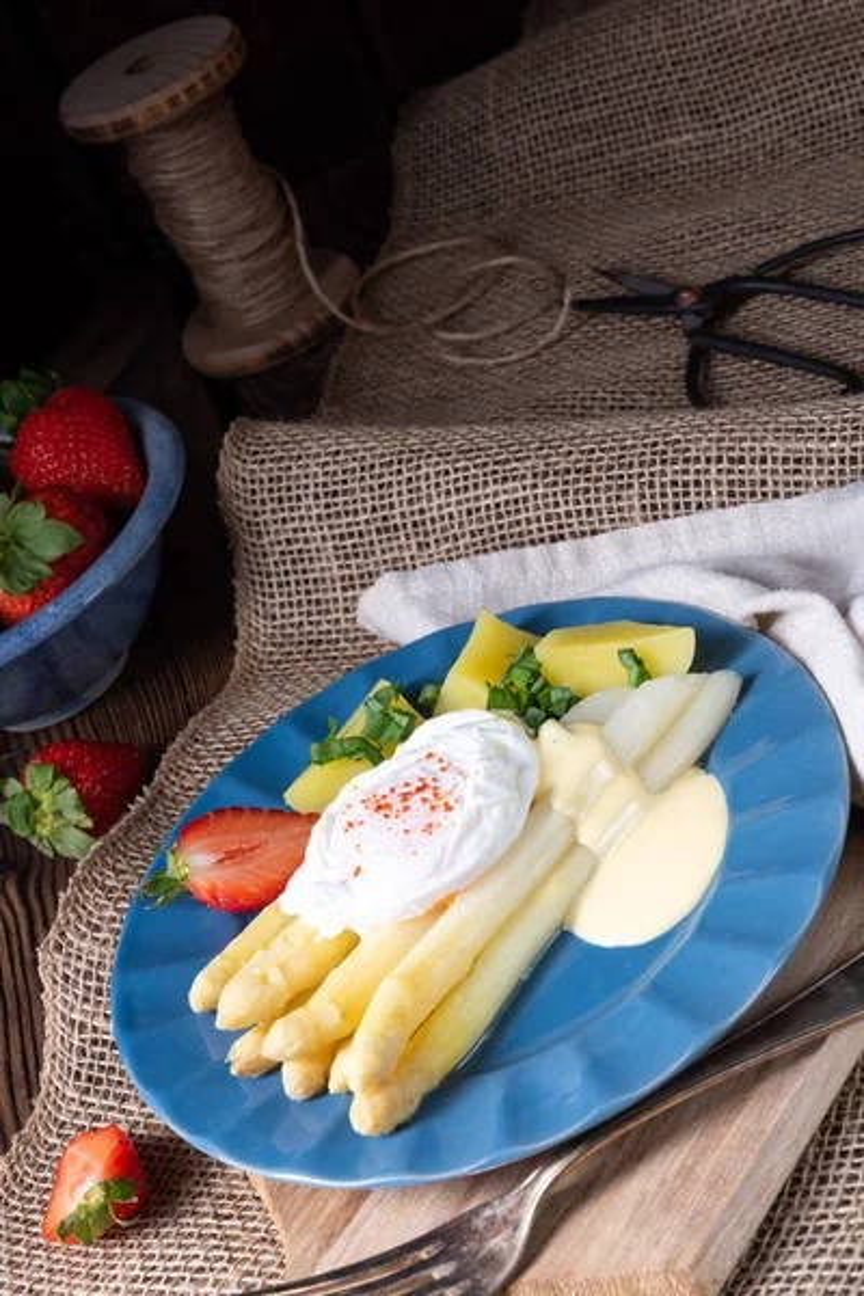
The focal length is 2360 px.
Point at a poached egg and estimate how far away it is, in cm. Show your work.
Location: (417, 824)
Edges: (303, 919), (525, 735)
Apparent size = √((525 - 303)² + (919 - 735)²) = 288 px
True size ≈ 9.1 cm
Depth = focal length × true size / apparent size = 2360 × 9.1 / 288 = 74.6 cm
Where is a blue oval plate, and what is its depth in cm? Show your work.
Location: (573, 981)
Edges: (158, 1111), (845, 787)
Apparent size = √((845 - 158)² + (1111 - 787)²) = 760 px
True size ≈ 23.2 cm
Depth = focal length × true size / apparent size = 2360 × 23.2 / 760 = 72.0 cm
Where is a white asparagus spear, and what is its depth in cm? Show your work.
Location: (471, 1001)
Edges: (366, 1132), (590, 856)
Apparent size = √((590 - 366)² + (1132 - 856)²) = 355 px
True size ≈ 10.9 cm
Depth = focal length × true size / apparent size = 2360 × 10.9 / 355 = 72.5 cm
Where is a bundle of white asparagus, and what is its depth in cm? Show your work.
Location: (446, 949)
Edges: (238, 1074), (739, 681)
Apparent size = √((739 - 238)² + (1074 - 681)²) = 637 px
True size ≈ 19.8 cm
Depth = focal length × true size / apparent size = 2360 × 19.8 / 637 = 73.4 cm
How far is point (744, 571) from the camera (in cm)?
86.3
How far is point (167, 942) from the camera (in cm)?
79.9
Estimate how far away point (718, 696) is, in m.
0.786
